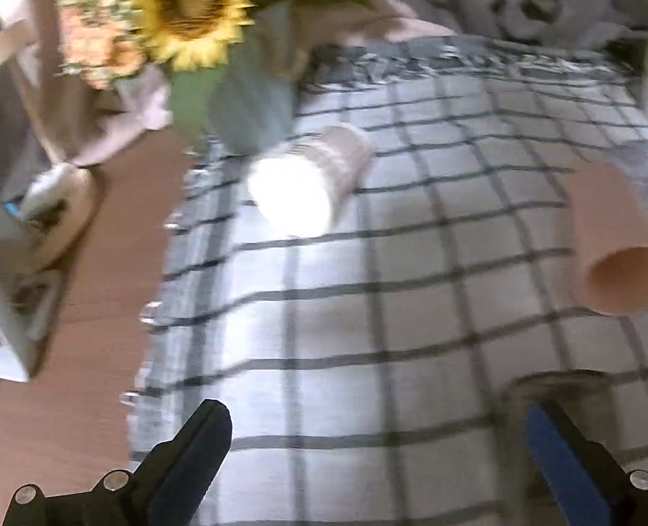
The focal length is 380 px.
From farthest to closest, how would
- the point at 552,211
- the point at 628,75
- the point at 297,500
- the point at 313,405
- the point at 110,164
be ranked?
the point at 110,164
the point at 628,75
the point at 552,211
the point at 313,405
the point at 297,500

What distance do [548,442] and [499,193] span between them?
258 millimetres

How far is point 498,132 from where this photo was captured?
0.347 meters

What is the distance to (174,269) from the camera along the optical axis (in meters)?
0.323

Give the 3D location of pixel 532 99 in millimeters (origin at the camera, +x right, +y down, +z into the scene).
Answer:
(246, -210, 377)

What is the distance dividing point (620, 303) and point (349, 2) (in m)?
0.436

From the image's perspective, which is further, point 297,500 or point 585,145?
point 585,145

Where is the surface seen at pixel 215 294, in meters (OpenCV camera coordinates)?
(-0.087, 0.024, 0.290)

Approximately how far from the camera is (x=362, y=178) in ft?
1.111

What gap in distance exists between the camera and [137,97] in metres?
0.505

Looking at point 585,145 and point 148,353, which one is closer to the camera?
point 148,353

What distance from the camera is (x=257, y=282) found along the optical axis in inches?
11.29

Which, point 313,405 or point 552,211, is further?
point 552,211

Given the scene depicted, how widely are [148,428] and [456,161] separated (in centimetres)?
34.8

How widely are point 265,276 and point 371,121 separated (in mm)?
224

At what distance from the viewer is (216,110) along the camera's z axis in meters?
0.344

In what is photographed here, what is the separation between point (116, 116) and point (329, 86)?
1.217 ft

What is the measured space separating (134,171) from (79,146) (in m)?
0.182

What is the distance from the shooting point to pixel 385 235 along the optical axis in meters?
0.289

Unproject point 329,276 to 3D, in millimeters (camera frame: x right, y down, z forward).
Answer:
(4, 10, 277)

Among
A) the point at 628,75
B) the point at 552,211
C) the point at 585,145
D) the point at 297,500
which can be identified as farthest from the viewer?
the point at 628,75

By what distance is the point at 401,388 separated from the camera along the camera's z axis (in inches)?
8.46

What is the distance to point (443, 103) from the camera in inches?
15.63
